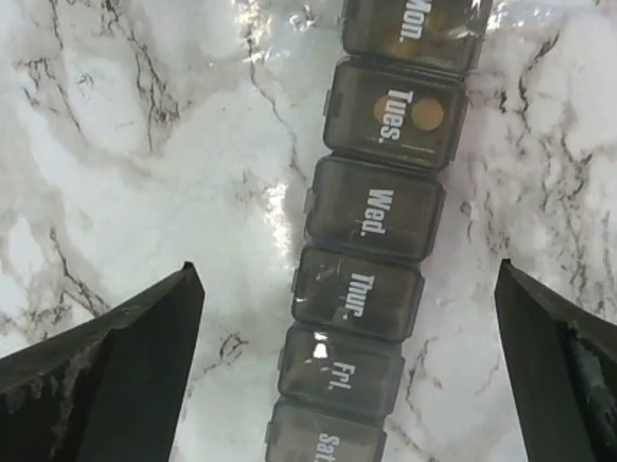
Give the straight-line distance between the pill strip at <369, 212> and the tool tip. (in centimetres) 2.9
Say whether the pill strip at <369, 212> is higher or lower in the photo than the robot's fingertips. higher
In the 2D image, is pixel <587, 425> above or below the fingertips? below
